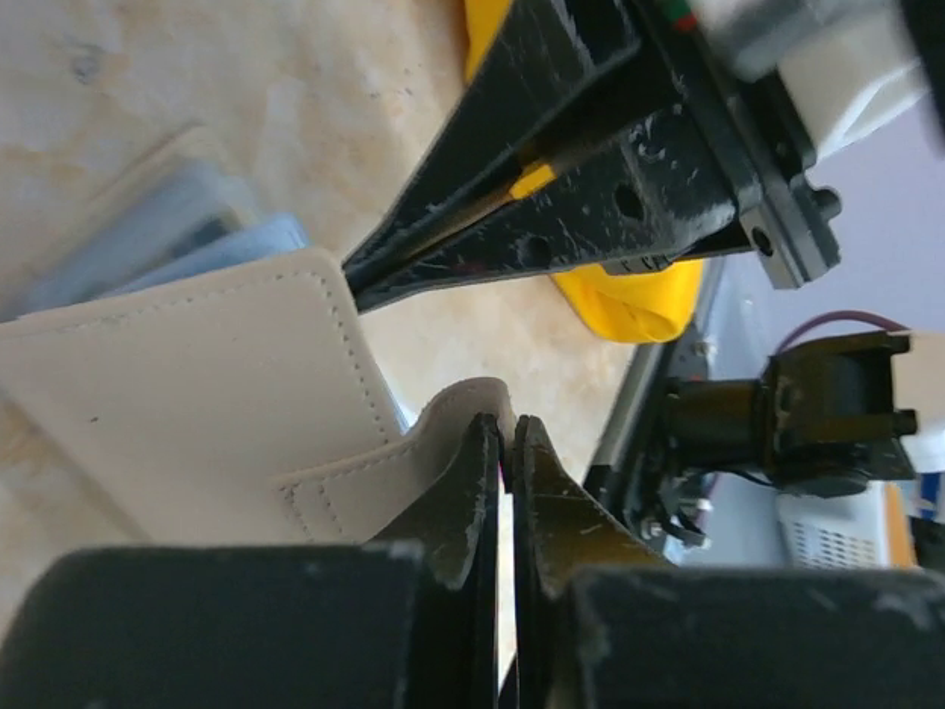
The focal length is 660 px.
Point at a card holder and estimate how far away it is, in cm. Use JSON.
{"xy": [200, 382], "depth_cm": 12.3}
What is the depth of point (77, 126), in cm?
15.0
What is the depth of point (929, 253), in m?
0.632
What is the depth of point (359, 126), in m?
0.229
